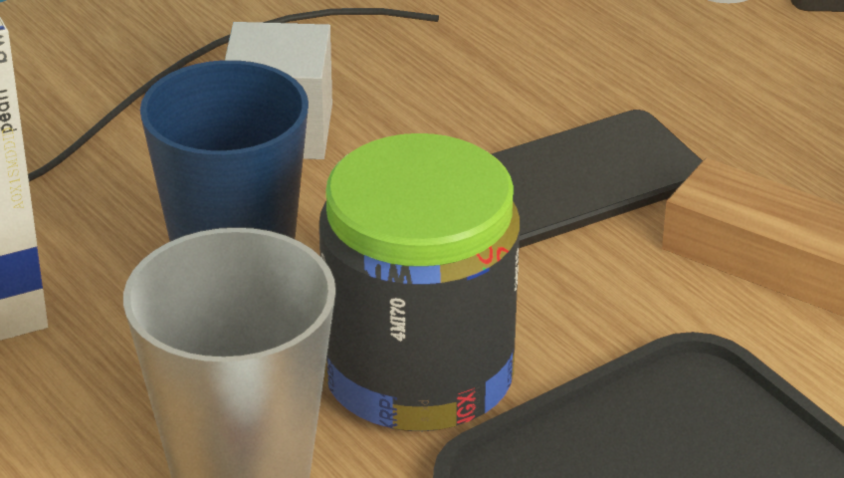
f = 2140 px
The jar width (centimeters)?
I'd estimate 8.1 centimeters.

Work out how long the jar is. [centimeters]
Approximately 13.3 centimeters.

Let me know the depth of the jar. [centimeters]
Depth: 90.9 centimeters.

